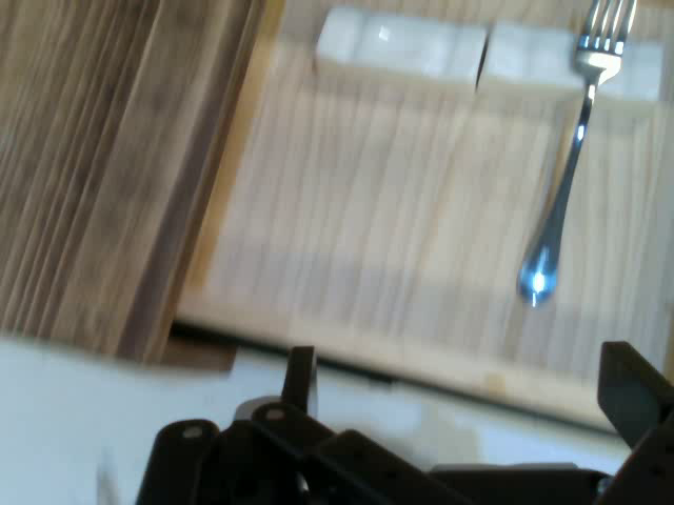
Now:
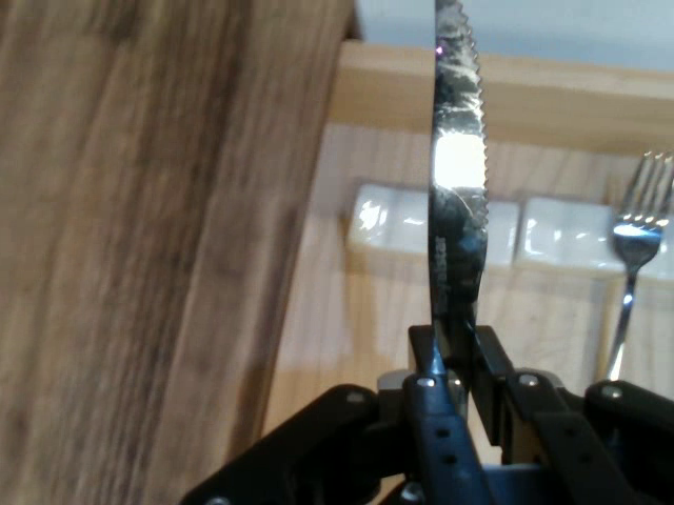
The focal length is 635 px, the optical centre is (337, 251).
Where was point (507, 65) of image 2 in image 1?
out of view
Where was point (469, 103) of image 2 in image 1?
out of view
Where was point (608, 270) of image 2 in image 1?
[567, 86]
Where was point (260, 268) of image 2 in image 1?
[223, 20]
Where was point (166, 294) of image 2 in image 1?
[127, 41]
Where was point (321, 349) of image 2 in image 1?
[283, 165]
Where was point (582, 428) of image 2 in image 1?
on the gripper
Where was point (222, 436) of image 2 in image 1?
[174, 172]
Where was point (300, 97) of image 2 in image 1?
out of view
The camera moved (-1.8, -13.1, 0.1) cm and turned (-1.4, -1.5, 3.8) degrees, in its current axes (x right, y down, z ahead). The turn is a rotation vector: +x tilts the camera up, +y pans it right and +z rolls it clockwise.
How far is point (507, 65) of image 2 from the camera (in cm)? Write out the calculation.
Same point in image 1: out of view, so can't triangulate
Depth ≈ 34.8 cm
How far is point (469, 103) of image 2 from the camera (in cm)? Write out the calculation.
Same point in image 1: out of view, so can't triangulate
Depth ≈ 15.3 cm
